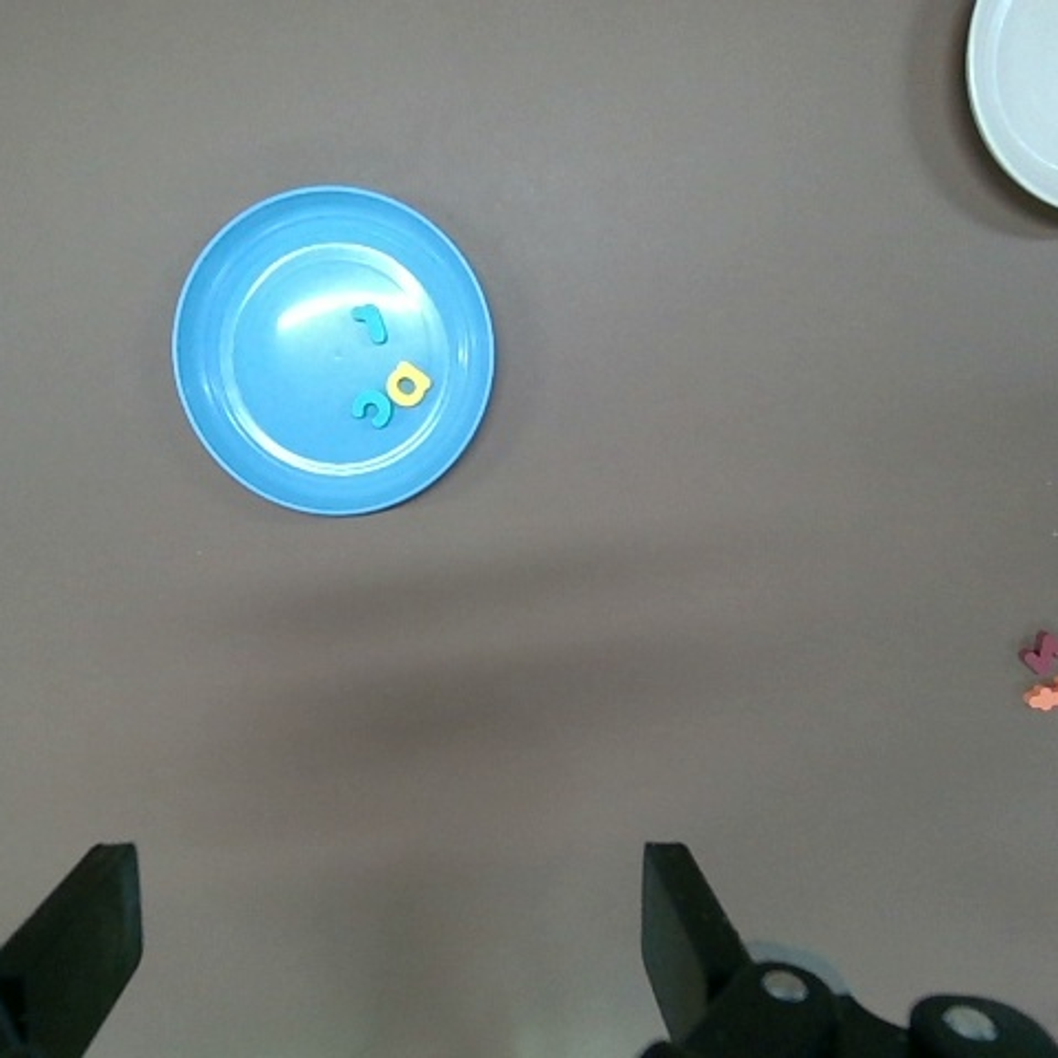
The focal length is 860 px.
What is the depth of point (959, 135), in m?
0.516
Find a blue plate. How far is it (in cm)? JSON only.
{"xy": [336, 336], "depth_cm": 53.8}
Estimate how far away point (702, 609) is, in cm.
57.5
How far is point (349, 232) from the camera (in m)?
0.523
